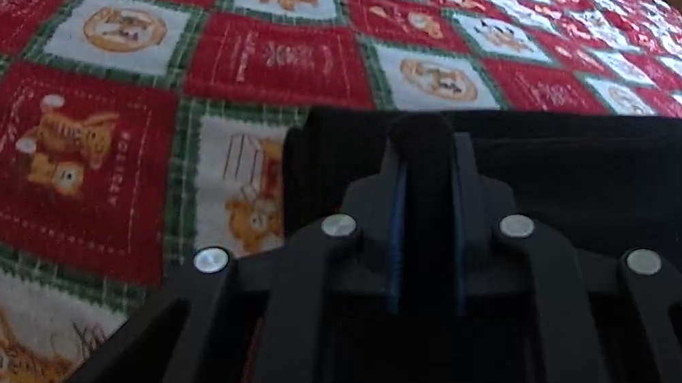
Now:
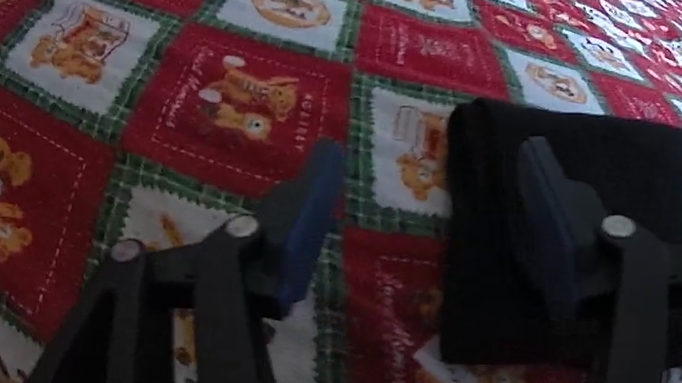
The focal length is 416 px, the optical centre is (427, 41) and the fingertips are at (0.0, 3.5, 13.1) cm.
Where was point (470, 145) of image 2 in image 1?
[296, 176]
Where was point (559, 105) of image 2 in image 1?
[438, 106]
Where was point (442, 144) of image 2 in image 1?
[280, 177]
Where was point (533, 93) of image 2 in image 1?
[406, 97]
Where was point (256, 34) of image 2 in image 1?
[78, 65]
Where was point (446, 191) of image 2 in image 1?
[282, 239]
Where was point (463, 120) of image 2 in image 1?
[291, 144]
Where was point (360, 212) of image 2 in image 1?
[180, 276]
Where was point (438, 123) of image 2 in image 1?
[276, 151]
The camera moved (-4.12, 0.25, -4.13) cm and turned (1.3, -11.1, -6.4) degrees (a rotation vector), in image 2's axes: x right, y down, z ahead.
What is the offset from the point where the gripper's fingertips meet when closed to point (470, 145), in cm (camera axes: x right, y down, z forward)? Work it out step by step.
In image 1: (296, 176)
Lens distortion: too large to triangulate
Depth ~ 17.9 cm
Right of the camera = (x - centre x) * depth / focal length = (470 - 427) * 17.9 / 416 = 1.9 cm
Down from the camera = (y - centre y) * depth / focal length = (145 - 41) * 17.9 / 416 = 4.5 cm
Offset = (right, down, depth) - fingertips = (1.9, 4.5, 17.9) - (0.0, 3.5, 13.1) = (1.9, 1.0, 4.8) cm
Between the fingers? no
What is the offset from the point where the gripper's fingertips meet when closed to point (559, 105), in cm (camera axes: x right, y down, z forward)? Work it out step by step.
In image 1: (438, 106)
Lens distortion: too large to triangulate
Depth ~ 26.8 cm
Right of the camera ~ 8.9 cm
Down from the camera ~ 4.3 cm
Offset = (right, down, depth) - fingertips = (8.9, 4.3, 26.8) - (0.0, 3.5, 13.1) = (8.9, 0.8, 13.7) cm
Between the fingers? no
